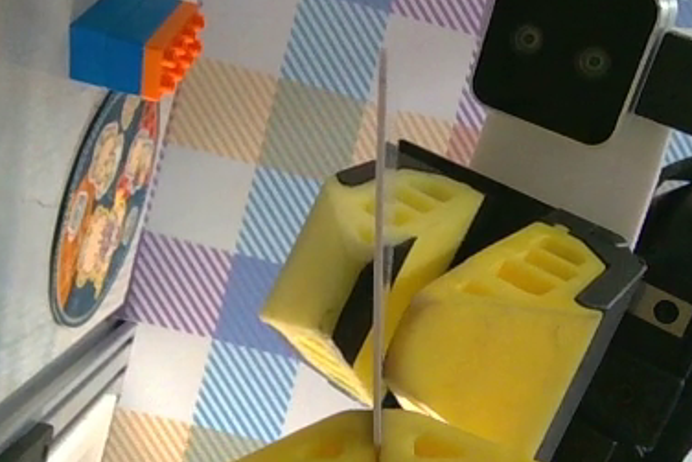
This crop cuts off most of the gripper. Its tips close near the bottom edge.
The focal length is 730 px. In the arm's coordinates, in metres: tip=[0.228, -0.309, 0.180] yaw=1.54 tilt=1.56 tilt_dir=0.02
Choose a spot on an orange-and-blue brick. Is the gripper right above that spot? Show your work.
Orange-and-blue brick: pixel (133, 45)
Going straight down, the gripper lands: left of the picture
Gap right in the picture ≈ -0.040 m (as if seen from straight overhead; perspective puts the point's pixel right of the landing spot)
Gap up in the picture ≈ -0.289 m
Picture right, in the arm's axes = (cos(yaw), sin(yaw)) = (cos(1.54), sin(1.54)) = (0.031, 1.000)
Picture up, in the arm's axes = (-sin(yaw), cos(yaw)) = (-1.000, 0.031)
Move = gap right × picture right + gap up × picture up = -0.040 × (0.031, 1.000) + (-0.289) × (-1.000, 0.031) = (0.288, -0.049) m
Goal = tip + move = (0.228, -0.309) + (0.288, -0.049) = (0.516, -0.358) m
Distance to move = √(0.288² + (-0.049)²) = 0.292 m
Lined up (within 0.02 m)? 0.292 ≥ 0.02, so no
